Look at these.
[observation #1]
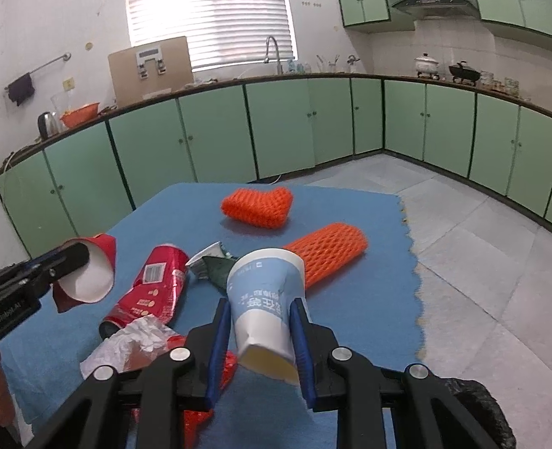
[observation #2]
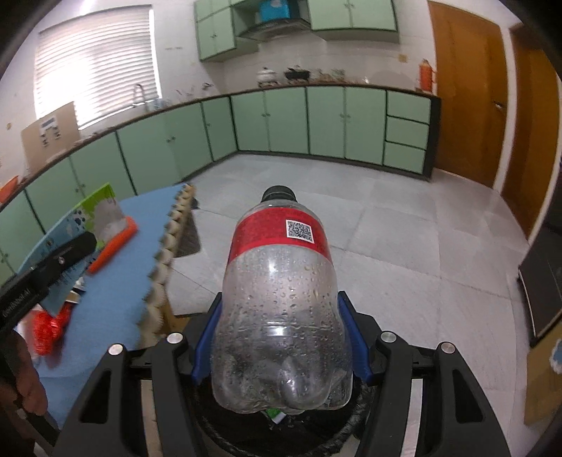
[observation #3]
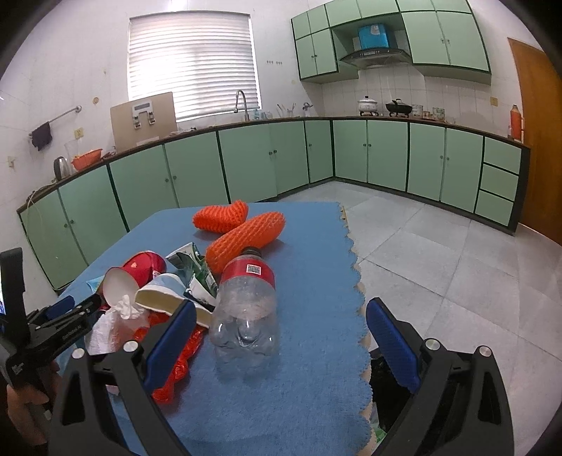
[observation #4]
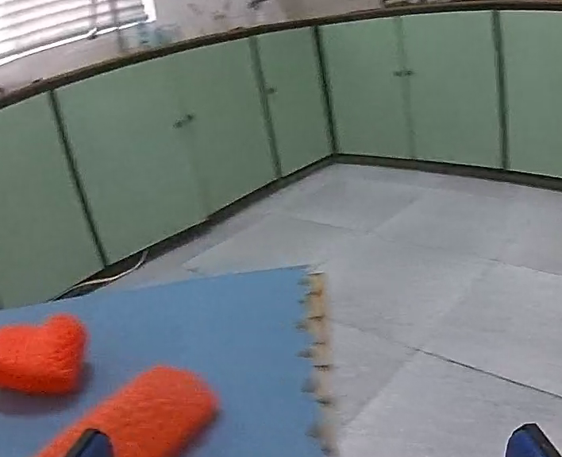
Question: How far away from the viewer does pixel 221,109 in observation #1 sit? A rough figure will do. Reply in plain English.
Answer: The camera is 5ft from pixel 221,109 in observation #1.

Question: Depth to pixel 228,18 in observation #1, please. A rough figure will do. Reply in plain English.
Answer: I'd say 5ft.

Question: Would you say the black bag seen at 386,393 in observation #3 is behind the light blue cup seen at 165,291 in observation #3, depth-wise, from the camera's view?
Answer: Yes

